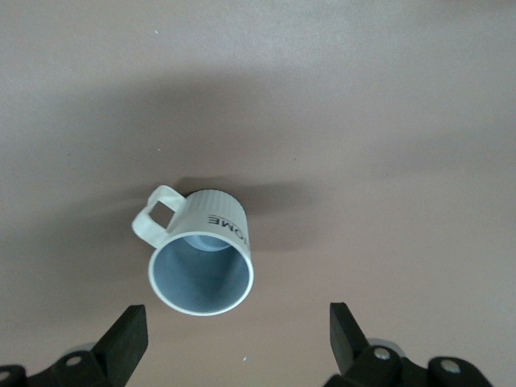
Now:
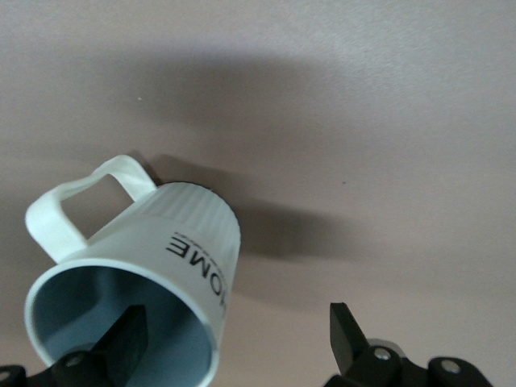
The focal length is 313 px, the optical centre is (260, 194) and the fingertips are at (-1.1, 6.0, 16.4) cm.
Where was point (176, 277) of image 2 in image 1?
[219, 232]
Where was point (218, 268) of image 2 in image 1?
[237, 227]
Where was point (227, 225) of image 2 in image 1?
[234, 206]
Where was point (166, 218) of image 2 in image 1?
[201, 210]
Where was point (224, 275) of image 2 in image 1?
[242, 230]
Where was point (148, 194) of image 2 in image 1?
[182, 204]
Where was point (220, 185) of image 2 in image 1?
[222, 184]
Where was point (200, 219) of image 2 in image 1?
[218, 206]
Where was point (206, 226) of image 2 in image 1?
[223, 208]
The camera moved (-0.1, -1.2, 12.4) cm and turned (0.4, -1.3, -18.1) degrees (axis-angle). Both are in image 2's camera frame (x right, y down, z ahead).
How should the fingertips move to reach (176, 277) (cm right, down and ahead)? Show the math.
In image 1: (219, 232)
Lens distortion: small
With the camera's turn undone = (219, 232) rotated by (-0.4, 1.3, 18.1) degrees = (216, 221)
Disparity in y = 221 − 277 = -56 px
Pixels from centre = 221 − 194 = 27 px
Depth = (focal length × move down − pixels from centre × move ahead) ÷ disparity = (313 × (-1.2) − 27 × 12.4) ÷ (-56) = (-375.6 − 334.8) ÷ (-56) = -710.4 ÷ (-56) = 12.7 cm
Right of the camera = (x − centre x) × depth ÷ focal length = (176 − 260) × 12.7 ÷ 313 = -3.4 cm
Down from the camera = (y − centre y) × depth ÷ focal length = (277 − 194) × 12.7 ÷ 313 = 3.4 cm
From the fingertips = (right, down, depth) − fingertips = (-3.4, 3.4, 12.7) − (-1.1, 6.0, 16.4) = (-2.3, -2.6, -3.7) cm
Between the fingers? no
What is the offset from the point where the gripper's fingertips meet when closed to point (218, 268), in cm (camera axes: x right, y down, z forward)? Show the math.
In image 1: (237, 227)
Lens distortion: small
With the camera's turn undone = (237, 227) rotated by (-0.4, 1.3, 18.1) degrees = (235, 221)
Disparity in y = 221 − 268 = -47 px
Pixels from centre = 221 − 194 = 27 px
Depth = (focal length × move down − pixels from centre × move ahead) ÷ disparity = (313 × (-1.2) − 27 × 12.4) ÷ (-47) = (-375.6 − 334.8) ÷ (-47) = -710.4 ÷ (-47) = 15.1 cm
Right of the camera = (x − centre x) × depth ÷ focal length = (218 − 260) × 15.1 ÷ 313 = -2.0 cm
Down from the camera = (y − centre y) × depth ÷ focal length = (268 − 194) × 15.1 ÷ 313 = 3.6 cm
From the fingertips = (right, down, depth) − fingertips = (-2.0, 3.6, 15.1) − (-1.1, 6.0, 16.4) = (-0.9, -2.4, -1.3) cm
Between the fingers? no
